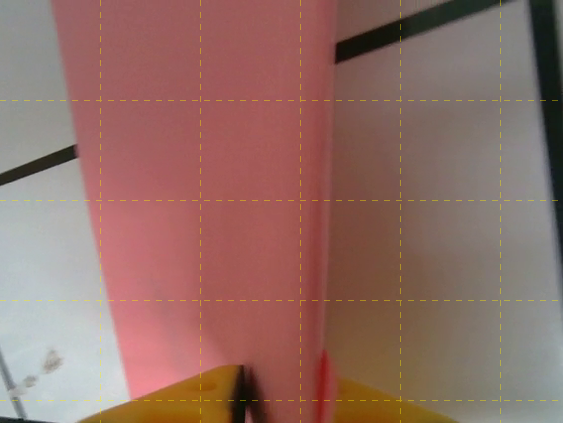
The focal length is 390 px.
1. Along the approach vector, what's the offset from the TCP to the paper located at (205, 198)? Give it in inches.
0.9 inches.
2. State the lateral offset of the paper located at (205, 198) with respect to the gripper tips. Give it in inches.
0.6 inches left.
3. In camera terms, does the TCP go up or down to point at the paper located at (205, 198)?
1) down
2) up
2)
